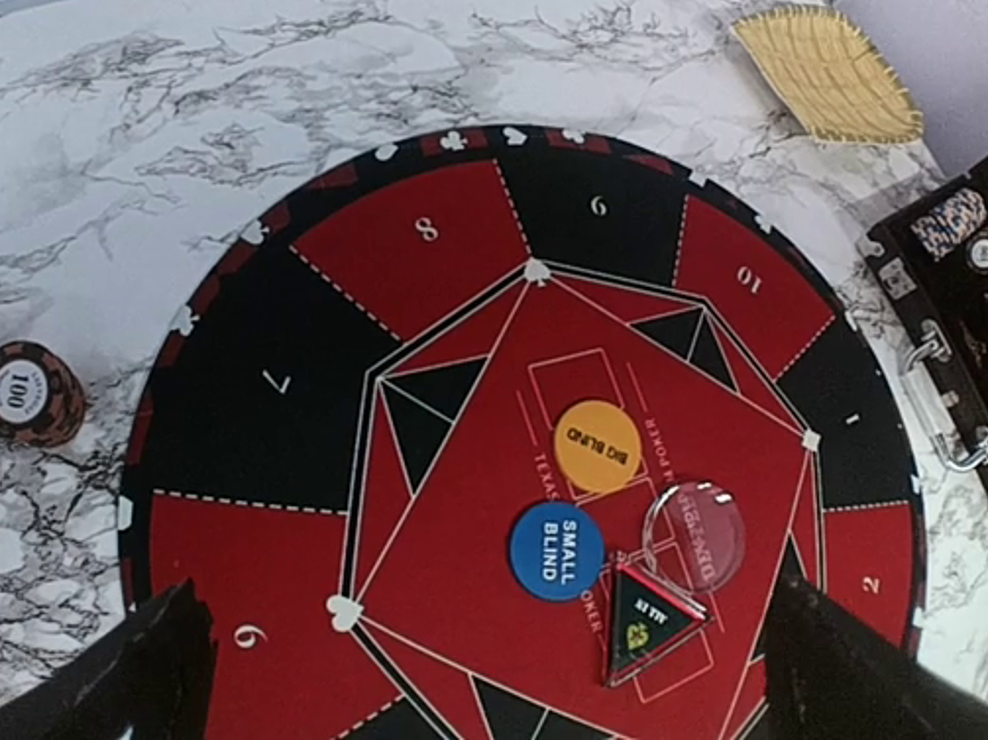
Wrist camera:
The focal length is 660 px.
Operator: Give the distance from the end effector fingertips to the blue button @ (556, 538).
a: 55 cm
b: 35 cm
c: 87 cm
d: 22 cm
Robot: d
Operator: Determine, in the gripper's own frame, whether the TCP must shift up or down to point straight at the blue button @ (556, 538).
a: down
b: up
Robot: a
